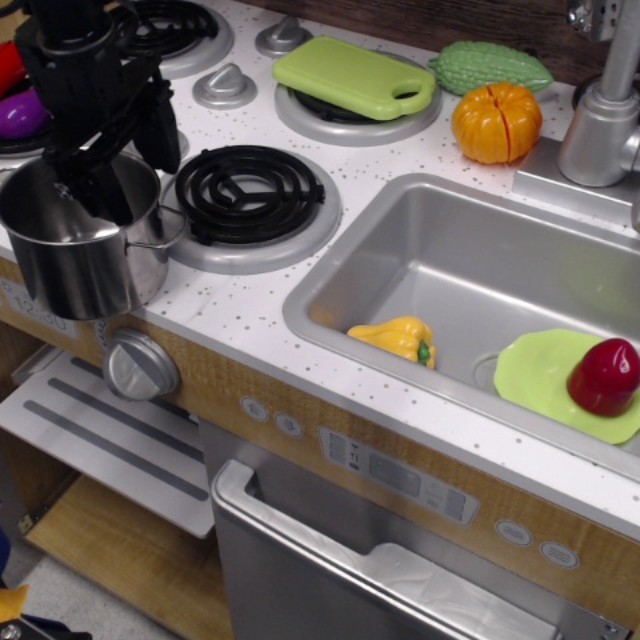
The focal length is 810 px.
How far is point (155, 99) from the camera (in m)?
0.477
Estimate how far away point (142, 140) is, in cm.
50.5
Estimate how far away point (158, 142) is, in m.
0.499
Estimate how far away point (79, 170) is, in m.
0.444
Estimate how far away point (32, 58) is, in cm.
43.0
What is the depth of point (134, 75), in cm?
46.8
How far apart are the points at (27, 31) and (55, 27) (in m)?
0.032
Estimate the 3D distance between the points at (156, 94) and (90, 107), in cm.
5.2
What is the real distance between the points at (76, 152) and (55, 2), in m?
0.080
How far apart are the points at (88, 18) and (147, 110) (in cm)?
8.2
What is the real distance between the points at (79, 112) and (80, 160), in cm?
2.8
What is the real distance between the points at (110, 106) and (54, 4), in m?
0.061
